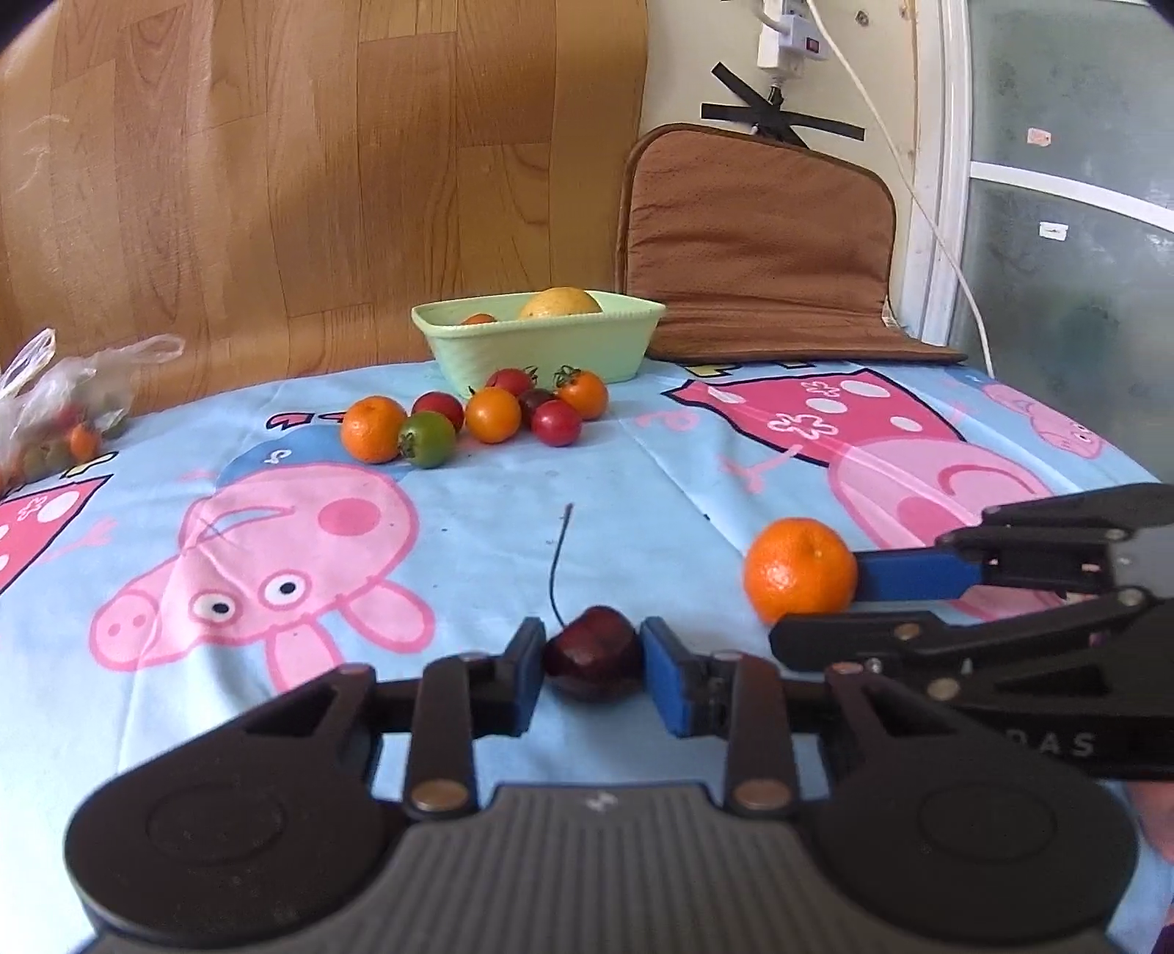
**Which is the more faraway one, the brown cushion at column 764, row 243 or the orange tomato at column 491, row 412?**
The brown cushion is further.

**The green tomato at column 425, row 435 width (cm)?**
Probably around 2.9 centimetres.

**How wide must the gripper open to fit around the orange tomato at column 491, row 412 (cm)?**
I'd put it at 3.0 centimetres.

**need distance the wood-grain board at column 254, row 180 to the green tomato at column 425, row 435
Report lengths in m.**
~0.365 metres

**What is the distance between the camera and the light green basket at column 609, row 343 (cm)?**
About 36.4 centimetres from the camera.

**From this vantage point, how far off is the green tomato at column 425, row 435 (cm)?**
Roughly 26.1 centimetres from the viewpoint.

